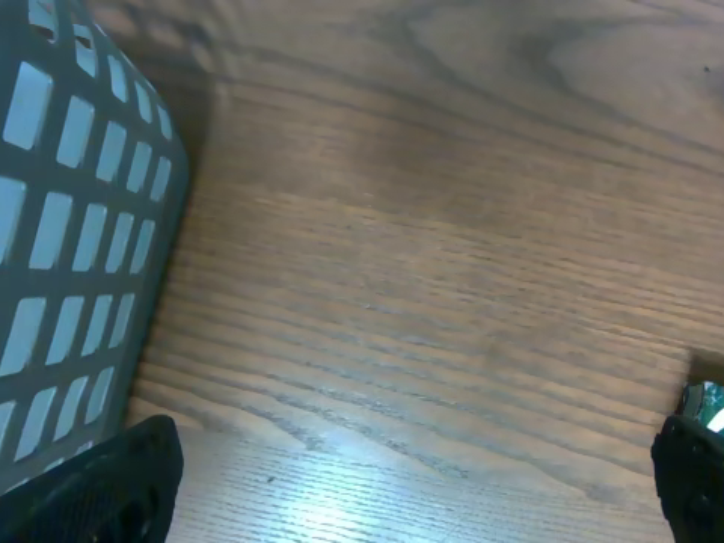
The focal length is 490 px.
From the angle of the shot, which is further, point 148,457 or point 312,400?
point 312,400

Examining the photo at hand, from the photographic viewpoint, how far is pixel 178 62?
12.10 inches

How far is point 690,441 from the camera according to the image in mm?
76

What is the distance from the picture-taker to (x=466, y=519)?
269 mm

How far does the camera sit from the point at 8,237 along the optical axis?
0.158 metres

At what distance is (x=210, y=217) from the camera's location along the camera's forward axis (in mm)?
299

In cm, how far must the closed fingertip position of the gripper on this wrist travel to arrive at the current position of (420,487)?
20.1

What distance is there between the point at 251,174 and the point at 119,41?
117mm

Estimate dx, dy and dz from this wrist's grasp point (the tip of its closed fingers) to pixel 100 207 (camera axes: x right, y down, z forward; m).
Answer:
(-0.111, -0.059, 0.108)

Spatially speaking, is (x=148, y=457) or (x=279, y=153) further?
(x=279, y=153)

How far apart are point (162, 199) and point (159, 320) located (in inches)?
3.10

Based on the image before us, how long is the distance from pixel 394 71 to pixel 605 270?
0.558ft

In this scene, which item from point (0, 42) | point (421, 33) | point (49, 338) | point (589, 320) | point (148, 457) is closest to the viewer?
point (148, 457)

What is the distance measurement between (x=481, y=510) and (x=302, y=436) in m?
0.110

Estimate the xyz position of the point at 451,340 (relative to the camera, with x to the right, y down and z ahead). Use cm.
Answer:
(5.2, 3.9, 27.6)

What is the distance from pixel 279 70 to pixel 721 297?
29.1cm

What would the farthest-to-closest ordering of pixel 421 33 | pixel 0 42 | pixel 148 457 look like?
pixel 421 33, pixel 0 42, pixel 148 457

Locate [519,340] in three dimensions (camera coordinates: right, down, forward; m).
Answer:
(0.090, 0.039, 0.271)

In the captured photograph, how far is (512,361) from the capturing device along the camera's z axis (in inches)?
10.68

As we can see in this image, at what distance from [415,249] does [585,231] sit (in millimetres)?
99

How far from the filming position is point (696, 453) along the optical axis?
7.3cm

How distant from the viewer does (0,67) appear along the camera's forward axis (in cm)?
14.1

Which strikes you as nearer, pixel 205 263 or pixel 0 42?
pixel 0 42

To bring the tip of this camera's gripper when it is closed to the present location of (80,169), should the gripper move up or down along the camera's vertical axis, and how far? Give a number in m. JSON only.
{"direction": "up", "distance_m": 0.070}

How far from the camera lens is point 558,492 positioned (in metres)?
0.264

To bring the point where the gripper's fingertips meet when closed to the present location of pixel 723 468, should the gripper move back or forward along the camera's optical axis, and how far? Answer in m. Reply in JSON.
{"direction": "back", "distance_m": 0.028}

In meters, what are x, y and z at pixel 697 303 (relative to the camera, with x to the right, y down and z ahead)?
(0.192, 0.019, 0.260)
